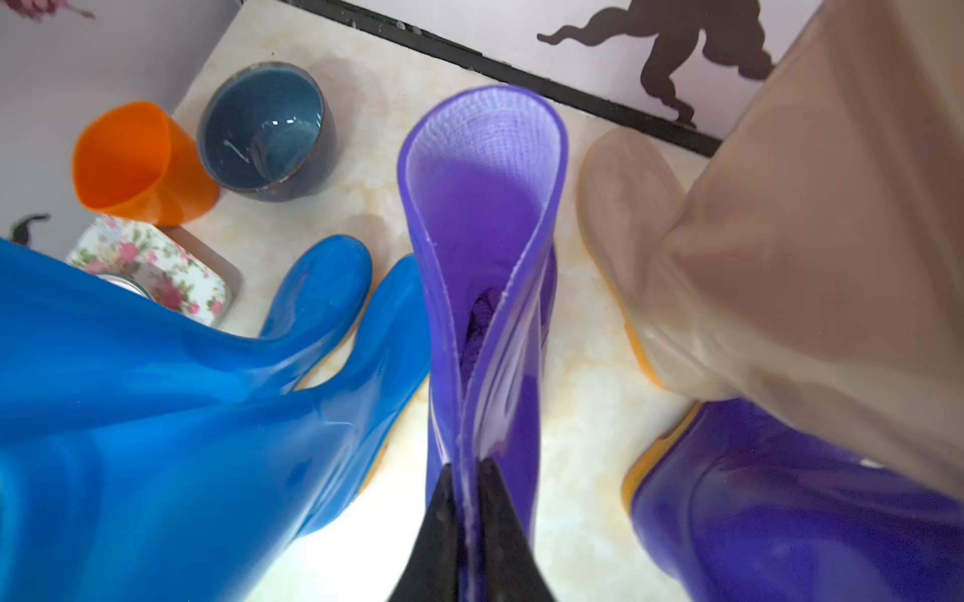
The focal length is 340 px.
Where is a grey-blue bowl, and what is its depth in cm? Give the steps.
Location: (266, 130)
Opposite edges: (197, 142), (333, 123)
Apparent size = √((333 - 197)² + (142 - 123)²) = 137 px
Actual size ≈ 14.8 cm
Depth = focal length × actual size / apparent size = 340 × 14.8 / 137 = 36.7 cm
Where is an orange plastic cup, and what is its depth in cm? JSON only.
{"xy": [145, 143], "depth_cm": 39.5}
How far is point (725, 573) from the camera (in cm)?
18.0
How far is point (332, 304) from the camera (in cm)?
32.0
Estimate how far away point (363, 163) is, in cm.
39.8
